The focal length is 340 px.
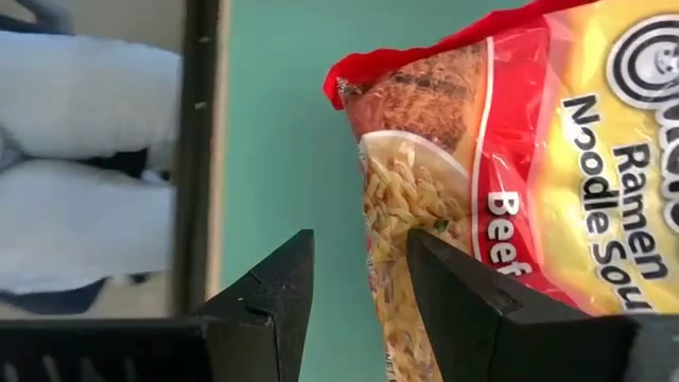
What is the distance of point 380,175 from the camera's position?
105 millimetres

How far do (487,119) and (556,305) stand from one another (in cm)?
5.7

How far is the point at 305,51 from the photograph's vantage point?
16.8 centimetres

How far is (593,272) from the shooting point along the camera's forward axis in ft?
0.32

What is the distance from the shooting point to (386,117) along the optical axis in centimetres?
10.7

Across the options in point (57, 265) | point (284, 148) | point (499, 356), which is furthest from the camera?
point (57, 265)

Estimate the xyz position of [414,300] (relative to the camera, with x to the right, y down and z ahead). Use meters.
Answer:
(0.023, 0.034, 0.107)

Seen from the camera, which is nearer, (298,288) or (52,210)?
(298,288)

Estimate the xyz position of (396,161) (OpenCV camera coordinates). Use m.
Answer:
(0.017, -0.009, 0.105)

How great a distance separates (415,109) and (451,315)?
0.06 m

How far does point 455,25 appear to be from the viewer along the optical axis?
153mm

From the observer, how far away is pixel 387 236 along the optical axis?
4.21 inches

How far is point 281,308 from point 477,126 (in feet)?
0.25

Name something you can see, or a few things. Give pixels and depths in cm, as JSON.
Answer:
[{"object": "red beef packet", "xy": [532, 159], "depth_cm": 10.0}]

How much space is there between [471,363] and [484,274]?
0.061ft

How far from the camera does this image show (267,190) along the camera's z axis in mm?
171

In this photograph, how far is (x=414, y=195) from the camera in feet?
0.34

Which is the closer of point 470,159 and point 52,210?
point 470,159
